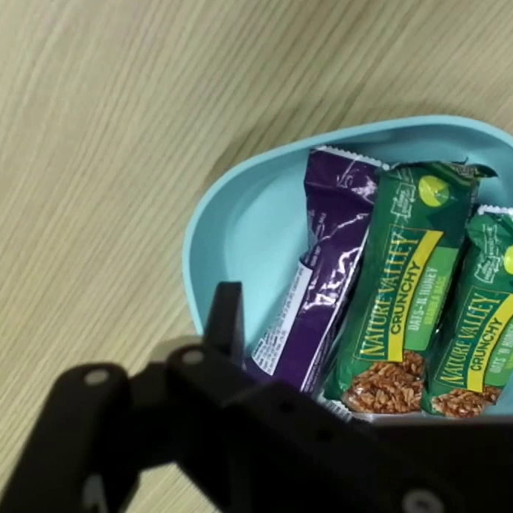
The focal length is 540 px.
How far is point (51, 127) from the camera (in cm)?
28.3
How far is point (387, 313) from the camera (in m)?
0.247
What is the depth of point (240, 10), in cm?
25.6
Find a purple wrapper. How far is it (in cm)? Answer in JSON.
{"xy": [291, 350], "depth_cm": 27.7}
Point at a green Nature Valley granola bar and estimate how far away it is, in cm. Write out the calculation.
Location: (427, 193)
Endpoints: (360, 271), (445, 296)
Apparent span = √((445 − 360)² + (296 − 271)²) = 89 px
Actual span ≈ 4.0 cm
Distance = focal length × actual span / apparent span = 540 × 4.0 / 89 = 24.3 cm
